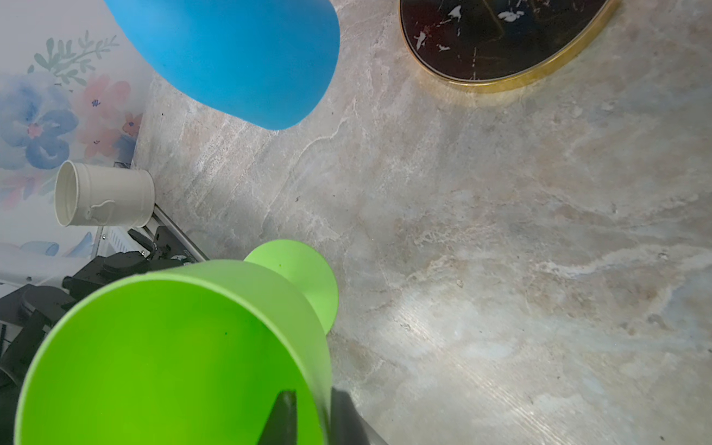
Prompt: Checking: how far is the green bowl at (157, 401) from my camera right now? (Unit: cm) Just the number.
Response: 12.8

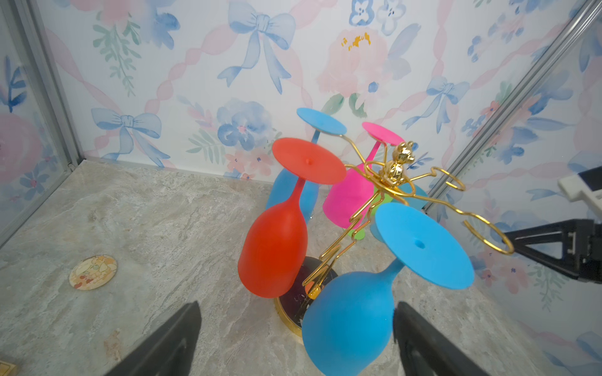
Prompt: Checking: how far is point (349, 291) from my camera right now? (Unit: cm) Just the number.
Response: 20.2

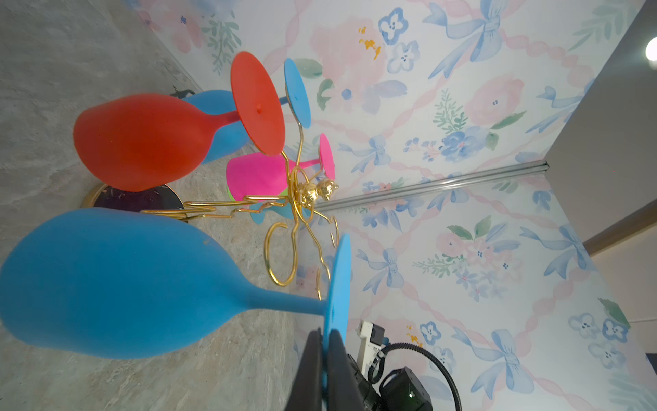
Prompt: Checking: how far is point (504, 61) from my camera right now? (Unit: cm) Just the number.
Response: 54.7

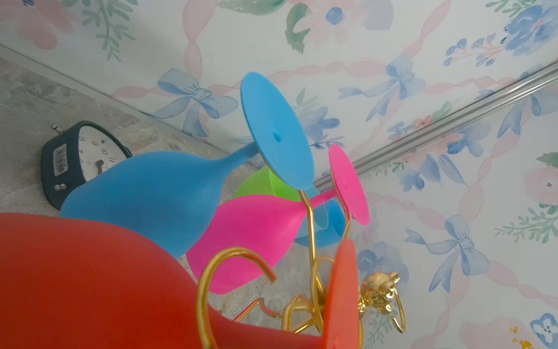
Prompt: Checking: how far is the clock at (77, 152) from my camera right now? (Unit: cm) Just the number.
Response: 38.6

